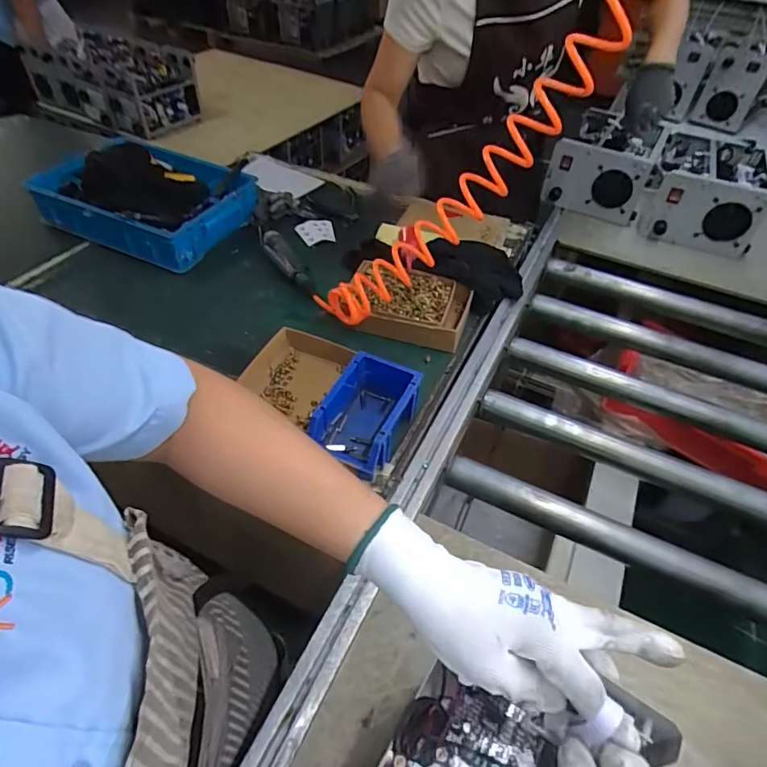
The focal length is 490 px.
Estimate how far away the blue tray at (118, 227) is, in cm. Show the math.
Endpoints: (34, 174), (230, 235)
Physical size ~ 43.7 cm
Size in the image = sqrt((230 - 34)**2 + (235 - 174)**2) = 205 px
Distance = focal length * physical size / size in the image = 490 * 43.7 / 205 = 104.5 cm
